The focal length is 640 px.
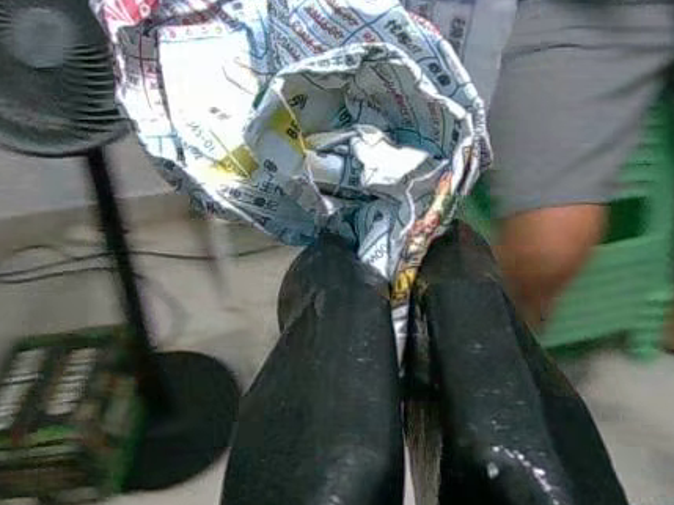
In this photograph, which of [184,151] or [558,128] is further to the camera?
[558,128]

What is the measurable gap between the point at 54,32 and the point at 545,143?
568 mm

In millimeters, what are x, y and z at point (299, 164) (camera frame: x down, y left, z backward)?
(-13, 5, -91)

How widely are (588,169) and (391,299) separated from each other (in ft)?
2.44

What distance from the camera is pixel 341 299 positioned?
7.1cm

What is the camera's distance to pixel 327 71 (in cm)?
8.6

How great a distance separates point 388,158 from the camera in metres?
0.09

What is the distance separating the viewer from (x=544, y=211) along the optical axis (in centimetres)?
74.6

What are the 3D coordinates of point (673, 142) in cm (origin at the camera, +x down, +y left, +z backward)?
(-16.0, -48.9, -92.1)

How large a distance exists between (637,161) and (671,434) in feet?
1.45

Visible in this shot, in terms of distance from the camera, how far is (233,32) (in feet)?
0.35

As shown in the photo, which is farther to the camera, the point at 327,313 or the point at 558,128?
the point at 558,128

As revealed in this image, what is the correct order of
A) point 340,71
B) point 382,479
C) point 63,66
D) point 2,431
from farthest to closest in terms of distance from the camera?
point 2,431
point 63,66
point 340,71
point 382,479

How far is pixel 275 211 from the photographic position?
0.313ft

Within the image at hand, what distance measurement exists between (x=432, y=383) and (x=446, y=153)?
32 millimetres

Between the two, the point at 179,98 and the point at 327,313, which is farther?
the point at 179,98

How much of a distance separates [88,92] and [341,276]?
702 millimetres

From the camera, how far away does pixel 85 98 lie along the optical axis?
0.70 meters

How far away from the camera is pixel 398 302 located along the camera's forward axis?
80mm

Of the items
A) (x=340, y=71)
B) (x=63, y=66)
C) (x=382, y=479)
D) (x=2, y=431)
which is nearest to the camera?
(x=382, y=479)

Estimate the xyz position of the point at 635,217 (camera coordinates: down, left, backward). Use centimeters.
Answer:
(-5.3, -45.9, -98.2)

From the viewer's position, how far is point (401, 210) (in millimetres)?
83
